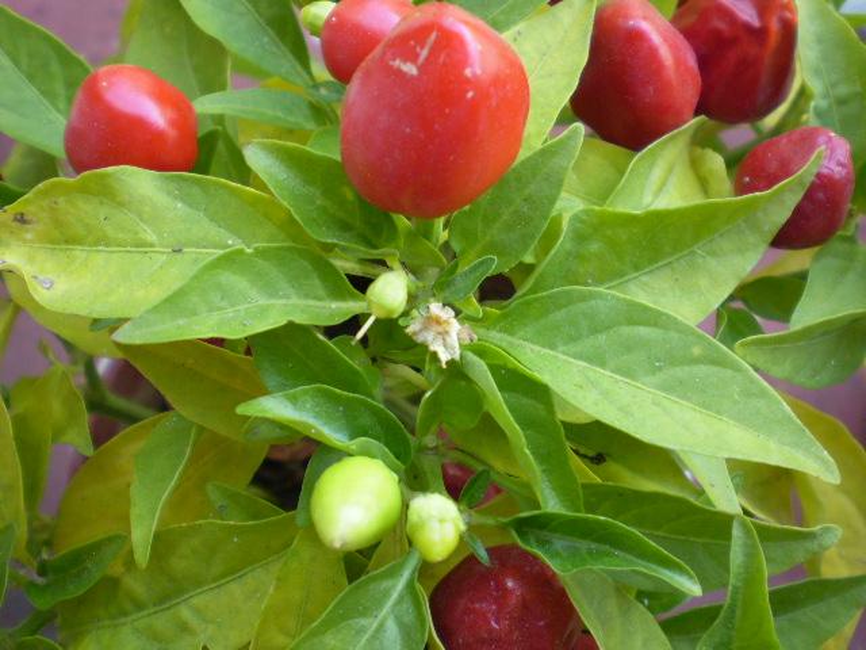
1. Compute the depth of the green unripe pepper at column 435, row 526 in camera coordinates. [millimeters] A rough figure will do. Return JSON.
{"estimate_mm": 224}
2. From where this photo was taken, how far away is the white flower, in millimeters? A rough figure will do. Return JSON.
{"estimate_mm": 231}
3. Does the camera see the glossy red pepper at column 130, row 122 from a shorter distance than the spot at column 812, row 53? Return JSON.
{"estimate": true}
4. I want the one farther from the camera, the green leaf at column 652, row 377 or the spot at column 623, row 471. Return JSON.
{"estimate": "spot at column 623, row 471"}
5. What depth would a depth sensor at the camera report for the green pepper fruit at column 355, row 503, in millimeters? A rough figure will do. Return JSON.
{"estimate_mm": 207}
